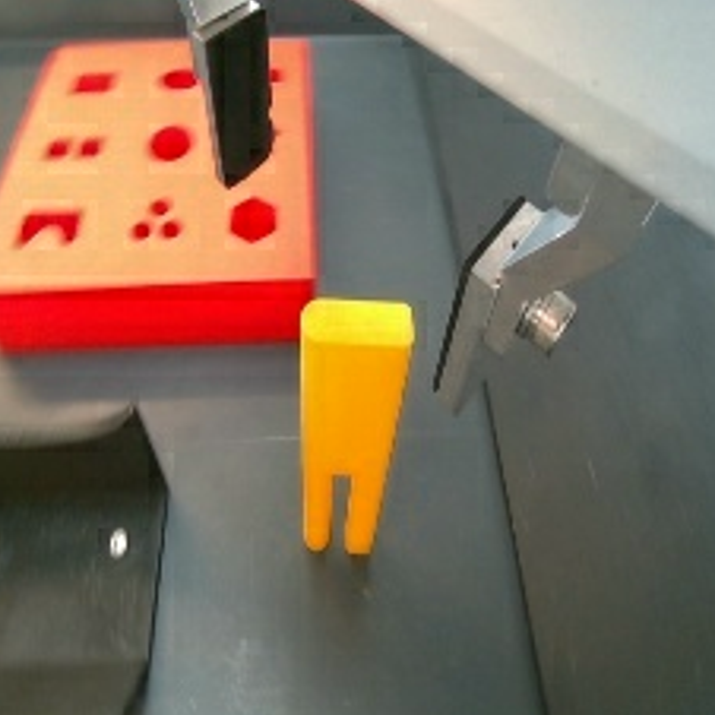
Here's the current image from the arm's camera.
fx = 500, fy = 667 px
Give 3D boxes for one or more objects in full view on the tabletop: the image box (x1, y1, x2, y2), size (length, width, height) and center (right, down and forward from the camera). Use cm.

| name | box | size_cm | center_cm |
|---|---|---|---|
| yellow two-pronged peg | [301, 297, 414, 554] | [3.9, 1.6, 15.2] | [-0.6, 3.6, 23.4] |

